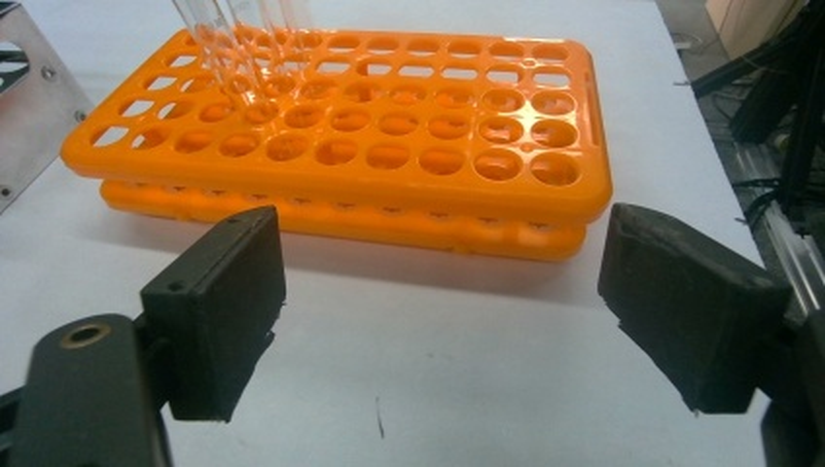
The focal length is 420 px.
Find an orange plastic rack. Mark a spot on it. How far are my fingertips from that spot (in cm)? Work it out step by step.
Where the fingertips would meet: at (445, 258), depth: about 11.2 cm
Orange plastic rack: at (429, 146), depth: about 17.8 cm
Ahead = object depth - fingertip depth = 17.8 - 11.2 = 6.6 cm
Right of the fingertips: about -0.2 cm
Down from the fingertips: about -4.3 cm
Total distance = sqrt(ahead^2 + right^2 + down^2) = sqrt(6.6^2 + (-0.2)^2 + (-4.3)^2) = 7.9 cm
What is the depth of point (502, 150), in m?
0.176
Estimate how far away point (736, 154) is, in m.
1.201
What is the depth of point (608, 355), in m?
0.170
